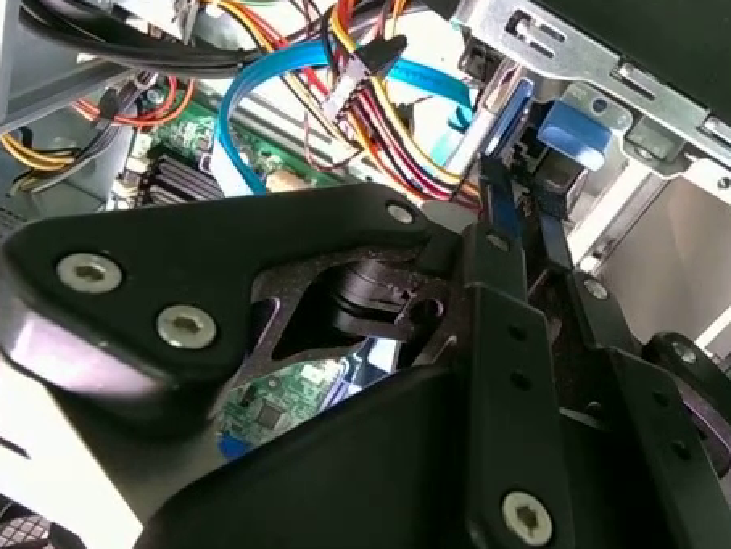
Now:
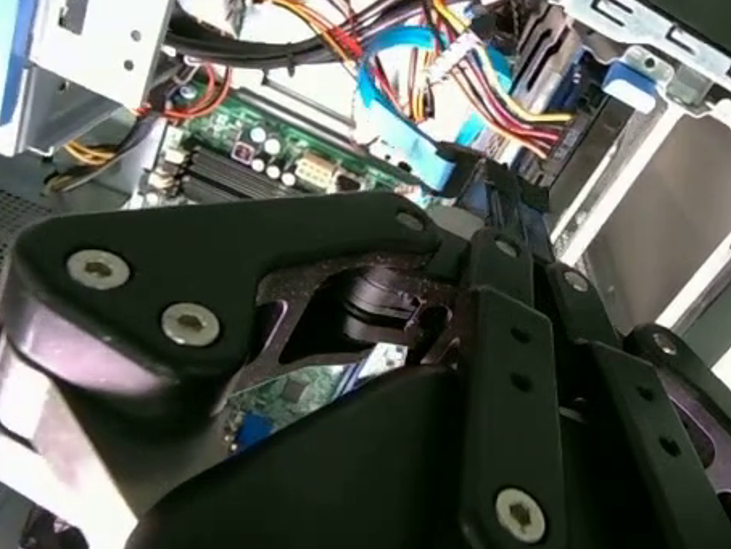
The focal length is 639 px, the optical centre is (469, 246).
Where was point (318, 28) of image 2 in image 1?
[259, 37]
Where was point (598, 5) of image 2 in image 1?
[516, 28]
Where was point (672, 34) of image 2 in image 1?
[619, 71]
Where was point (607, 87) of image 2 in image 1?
[543, 135]
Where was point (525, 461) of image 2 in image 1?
on the gripper
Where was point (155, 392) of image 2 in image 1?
on the gripper
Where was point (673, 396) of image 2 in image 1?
on the gripper
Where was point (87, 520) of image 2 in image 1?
on the gripper
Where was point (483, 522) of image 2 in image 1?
on the gripper
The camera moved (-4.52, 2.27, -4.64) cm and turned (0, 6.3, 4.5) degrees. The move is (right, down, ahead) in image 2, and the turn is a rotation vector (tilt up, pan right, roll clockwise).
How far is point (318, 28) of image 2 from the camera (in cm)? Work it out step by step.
Same point in image 1: (259, 37)
Lens distortion: small
With the camera's turn undone = (259, 37) rotated by (0, -6.3, -4.5) degrees = (161, 48)
Shift in x = 161 - 318 = -157 px
Pixels from centre = 161 - 469 = -308 px
Depth = (focal length * move right - pixels from centre * move ahead) / shift = (639 * (-4.52) - (-308) * (-4.64)) / (-157) = (-2888.28 - 1429.12) / (-157) = -4317.4 / (-157) = 27.5 cm
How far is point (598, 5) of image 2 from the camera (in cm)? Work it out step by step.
Same point in image 1: (516, 28)
Lens distortion: small
With the camera's turn undone = (516, 28) rotated by (0, -6.3, -4.5) degrees = (428, 28)
Shift in x = 428 - 598 = -170 px
Pixels from centre = 428 - 469 = -41 px
Depth = (focal length * move right - pixels from centre * move ahead) / shift = (639 * (-4.52) - (-41) * (-4.64)) / (-170) = (-2888.28 - 190.24) / (-170) = -3078.52 / (-170) = 18.1 cm
